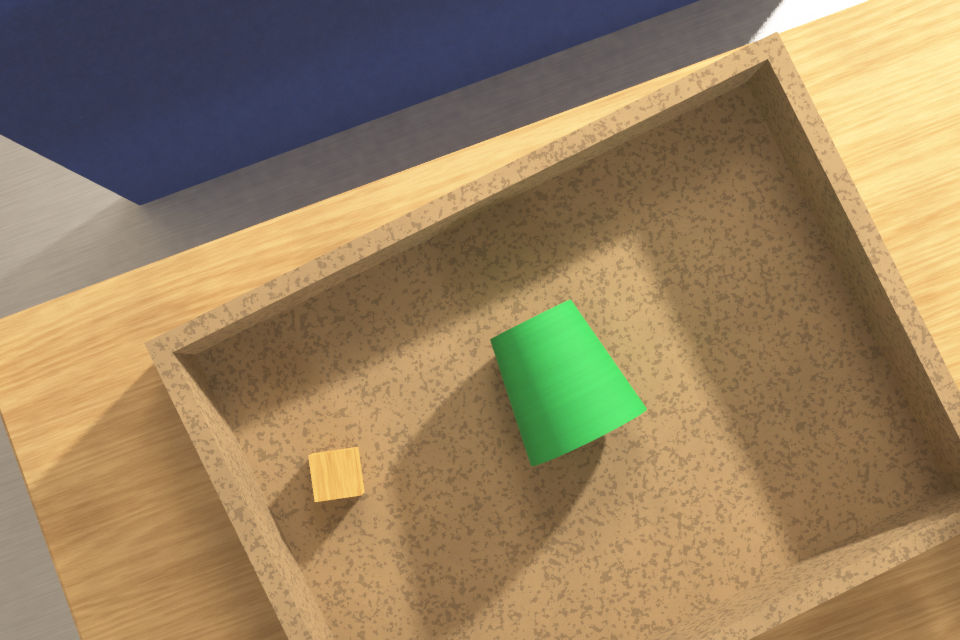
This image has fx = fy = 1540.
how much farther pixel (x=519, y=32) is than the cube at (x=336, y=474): 26 inches
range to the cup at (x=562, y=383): 34 inches
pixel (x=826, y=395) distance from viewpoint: 37 inches
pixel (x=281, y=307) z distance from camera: 36 inches
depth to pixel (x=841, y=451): 37 inches
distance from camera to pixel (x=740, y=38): 69 inches
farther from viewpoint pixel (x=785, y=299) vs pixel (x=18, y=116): Pixel (x=18, y=116)
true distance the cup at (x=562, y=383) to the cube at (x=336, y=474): 6 inches
